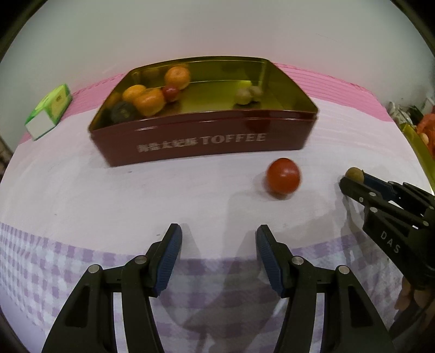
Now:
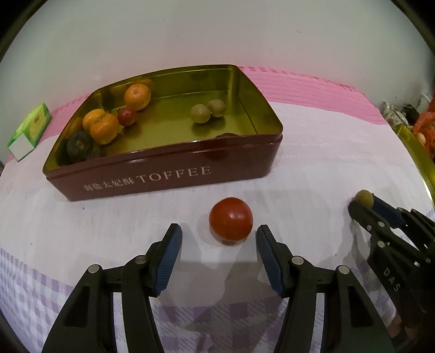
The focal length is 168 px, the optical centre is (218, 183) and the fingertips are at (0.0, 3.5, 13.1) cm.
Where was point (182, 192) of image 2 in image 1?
[235, 156]
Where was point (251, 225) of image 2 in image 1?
[299, 181]
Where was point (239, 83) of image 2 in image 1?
[270, 75]
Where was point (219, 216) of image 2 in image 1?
[276, 171]
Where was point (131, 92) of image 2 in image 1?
[173, 73]
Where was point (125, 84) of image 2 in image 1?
[161, 66]
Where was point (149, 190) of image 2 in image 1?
[203, 154]
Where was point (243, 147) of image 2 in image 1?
[285, 120]
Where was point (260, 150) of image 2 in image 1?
[299, 125]
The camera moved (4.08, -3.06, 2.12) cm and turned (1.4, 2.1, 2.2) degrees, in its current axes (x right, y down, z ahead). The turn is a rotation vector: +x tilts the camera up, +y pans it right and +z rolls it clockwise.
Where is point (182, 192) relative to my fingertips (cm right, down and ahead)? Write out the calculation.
Match in image 1: (235, 156)
Lens distortion: small
Corrected for the turn = (235, 156) rotated by (-1.4, -2.1, -2.2) degrees = (228, 160)
Disparity in x = 228 - 182 = 46 px
Pixels from centre = 228 - 218 = 10 px
Depth = (focal length · move right - pixels from centre · move ahead) / disparity = (168 · 4.08 - 10 · 2.12) / 46 = (685.44 - 21.2) / 46 = 664.24 / 46 = 14.4 cm
Right of the camera = (x - centre x) · depth / focal length = (182 - 218) · 14.4 / 168 = -3.1 cm
Down from the camera = (y - centre y) · depth / focal length = (192 - 183) · 14.4 / 168 = 0.8 cm
Offset = (right, down, depth) - fingertips = (-3.1, 0.8, 14.4) - (0.0, 3.5, 13.1) = (-3.1, -2.7, 1.3) cm
Between the fingers? no
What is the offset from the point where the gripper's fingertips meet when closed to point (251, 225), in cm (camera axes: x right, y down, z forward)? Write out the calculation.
Match in image 1: (299, 181)
Lens distortion: small
Corrected for the turn = (299, 181) rotated by (-1.4, -2.1, -2.2) degrees = (291, 182)
Disparity in y = 182 - 225 = -43 px
Pixels from centre = 182 - 183 = -1 px
Depth = (focal length · move down - pixels from centre · move ahead) / disparity = (168 · (-3.06) - (-1) · 2.12) / (-43) = (-514.08 - (-2.12)) / (-43) = -511.96 / (-43) = 11.9 cm
Right of the camera = (x - centre x) · depth / focal length = (251 - 218) · 11.9 / 168 = 2.3 cm
Down from the camera = (y - centre y) · depth / focal length = (225 - 183) · 11.9 / 168 = 3.0 cm
Offset = (right, down, depth) - fingertips = (2.3, 3.0, 11.9) - (0.0, 3.5, 13.1) = (2.3, -0.5, -1.2) cm
Between the fingers? maybe
